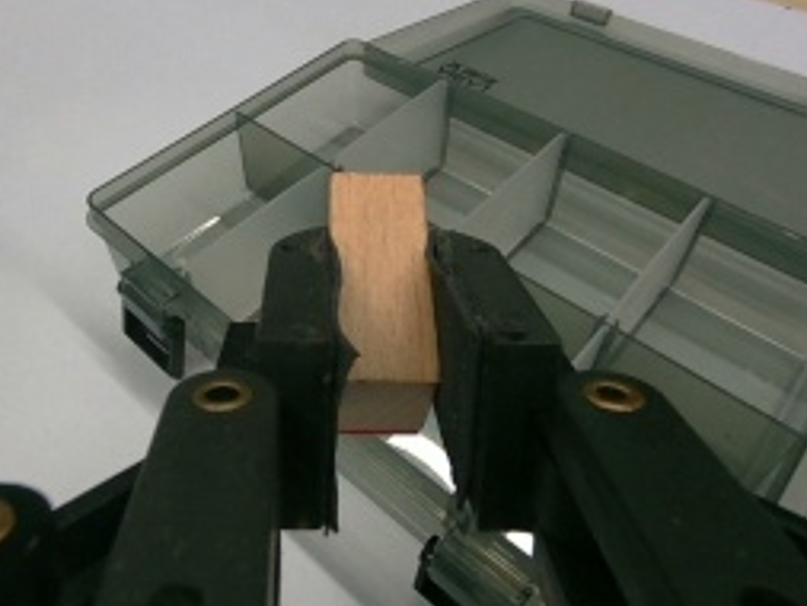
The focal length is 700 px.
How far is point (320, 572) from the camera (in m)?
0.177
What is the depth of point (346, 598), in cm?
17.3
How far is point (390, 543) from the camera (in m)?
0.182
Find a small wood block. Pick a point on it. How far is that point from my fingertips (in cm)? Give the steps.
Where the fingertips would meet: at (375, 285), depth ≈ 11.2 cm
Small wood block: at (374, 218), depth ≈ 9.1 cm
Forward = object depth − fingertip depth = 9.1 − 11.2 = -2.1 cm
Right of the fingertips ≈ -0.2 cm
Down from the fingertips ≈ -1.0 cm
Distance = √(forward² + right² + down²) = √((-2.1)² + (-0.2)² + (-1.0)²) = 2.3 cm
